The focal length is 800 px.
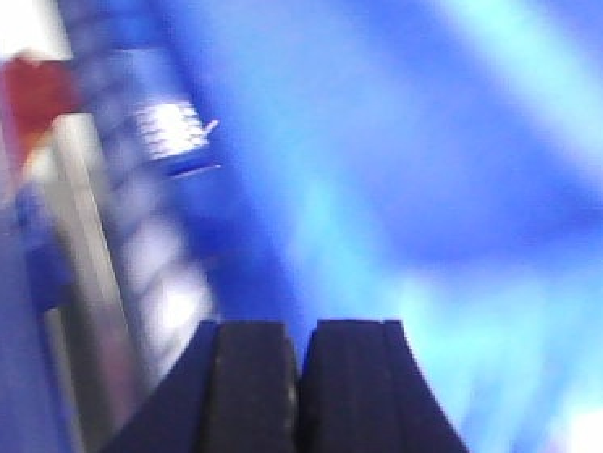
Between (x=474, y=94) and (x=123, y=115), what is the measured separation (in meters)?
0.206

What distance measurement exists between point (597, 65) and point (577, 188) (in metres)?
0.095

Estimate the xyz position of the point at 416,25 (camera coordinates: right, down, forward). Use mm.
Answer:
(74, -129, 505)

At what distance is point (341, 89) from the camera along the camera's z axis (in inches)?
18.79

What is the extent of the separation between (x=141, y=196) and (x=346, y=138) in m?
0.119

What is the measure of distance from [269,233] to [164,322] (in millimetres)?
136

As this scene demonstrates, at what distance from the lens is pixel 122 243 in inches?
16.67

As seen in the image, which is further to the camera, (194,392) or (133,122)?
(133,122)

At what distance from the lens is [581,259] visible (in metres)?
0.202

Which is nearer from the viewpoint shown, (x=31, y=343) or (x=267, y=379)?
(x=267, y=379)

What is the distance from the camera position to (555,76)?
471 millimetres

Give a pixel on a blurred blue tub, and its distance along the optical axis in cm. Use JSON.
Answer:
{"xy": [563, 84], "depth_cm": 46.6}

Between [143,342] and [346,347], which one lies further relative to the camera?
[143,342]

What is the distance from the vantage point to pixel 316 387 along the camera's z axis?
9.8cm

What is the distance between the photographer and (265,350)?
0.105 m

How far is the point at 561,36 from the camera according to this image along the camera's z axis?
0.490m

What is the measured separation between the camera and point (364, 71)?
48.5cm

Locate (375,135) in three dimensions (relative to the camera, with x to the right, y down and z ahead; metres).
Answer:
(0.042, -0.052, 0.453)
